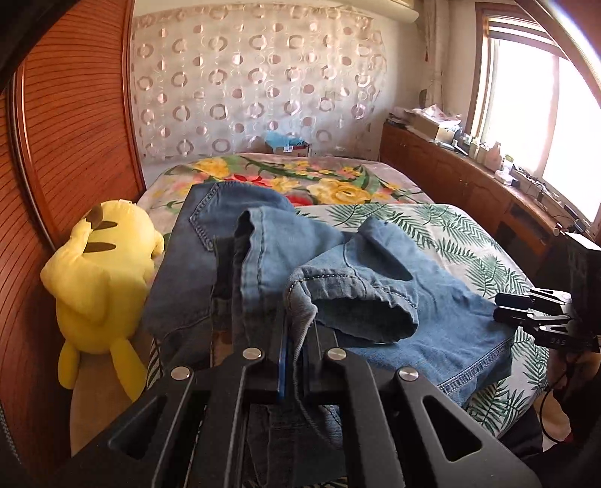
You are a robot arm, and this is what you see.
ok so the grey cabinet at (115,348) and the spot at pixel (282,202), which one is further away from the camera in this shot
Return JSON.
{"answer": null}
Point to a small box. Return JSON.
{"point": [289, 144]}
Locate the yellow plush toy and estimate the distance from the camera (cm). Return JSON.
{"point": [101, 270], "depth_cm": 32.5}
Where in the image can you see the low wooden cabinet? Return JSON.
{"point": [470, 187]}
